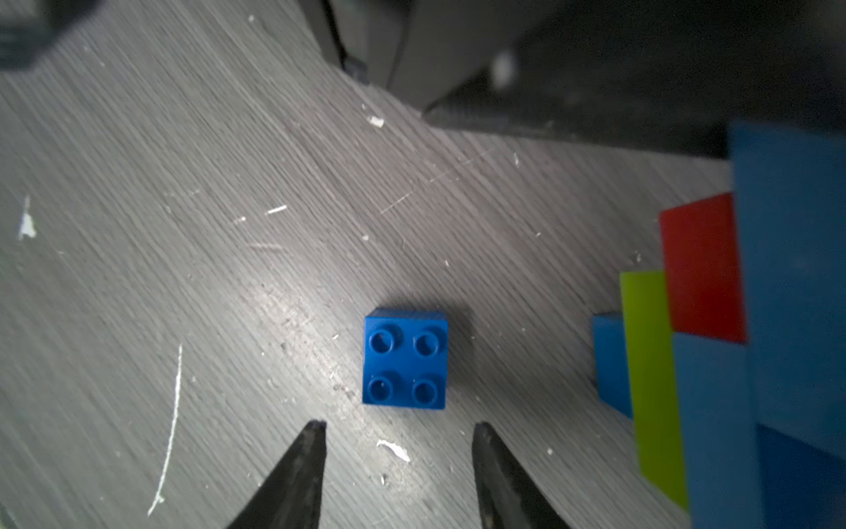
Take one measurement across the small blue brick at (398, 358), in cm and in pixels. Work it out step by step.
Actual size ≈ 3.0 cm
Opposite edges: (364, 357), (446, 360)
Apparent size = sqrt((446 - 364)^2 + (360 - 357)^2) = 82 px
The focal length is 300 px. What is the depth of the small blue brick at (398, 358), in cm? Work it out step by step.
Distance = focal length * actual size / apparent size = 300 * 3.0 / 82 = 11.0 cm
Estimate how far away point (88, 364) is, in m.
0.141
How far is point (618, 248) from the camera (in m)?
0.119
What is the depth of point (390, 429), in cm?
12.8
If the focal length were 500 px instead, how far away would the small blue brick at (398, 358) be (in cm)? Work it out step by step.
Distance = focal length * actual size / apparent size = 500 * 3.0 / 82 = 18.3 cm
